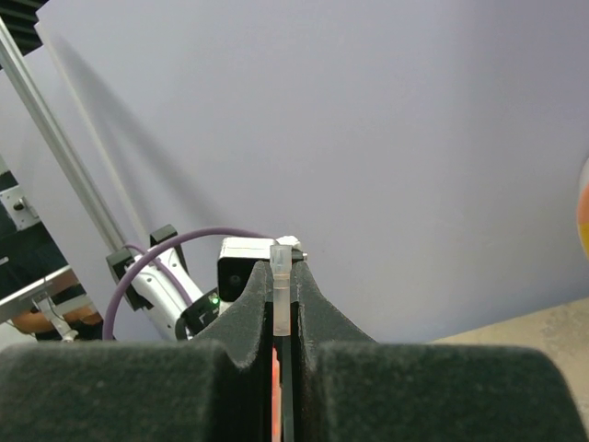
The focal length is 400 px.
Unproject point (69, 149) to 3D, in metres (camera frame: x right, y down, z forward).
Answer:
(-0.448, -0.142, 0.779)

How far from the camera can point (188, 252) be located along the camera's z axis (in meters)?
0.87

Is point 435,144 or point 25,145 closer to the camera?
point 435,144

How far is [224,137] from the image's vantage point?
802 mm

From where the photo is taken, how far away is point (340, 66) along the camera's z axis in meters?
0.70

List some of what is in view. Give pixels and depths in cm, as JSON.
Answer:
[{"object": "small translucent cap", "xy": [282, 295], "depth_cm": 10.6}]

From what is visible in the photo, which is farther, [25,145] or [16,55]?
[25,145]

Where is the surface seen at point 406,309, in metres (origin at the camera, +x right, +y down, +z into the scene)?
(0.226, 0.180, 0.807)

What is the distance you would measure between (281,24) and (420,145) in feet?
1.07

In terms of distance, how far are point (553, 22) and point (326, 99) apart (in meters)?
0.37

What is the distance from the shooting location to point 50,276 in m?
1.18

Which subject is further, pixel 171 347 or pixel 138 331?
pixel 138 331

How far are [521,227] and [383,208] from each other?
0.798 ft

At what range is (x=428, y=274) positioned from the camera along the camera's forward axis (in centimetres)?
77.4

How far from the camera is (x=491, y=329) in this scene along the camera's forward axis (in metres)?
0.70

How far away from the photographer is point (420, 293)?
78.9 centimetres

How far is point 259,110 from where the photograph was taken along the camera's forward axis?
0.77 m

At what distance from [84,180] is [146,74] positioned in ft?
0.82
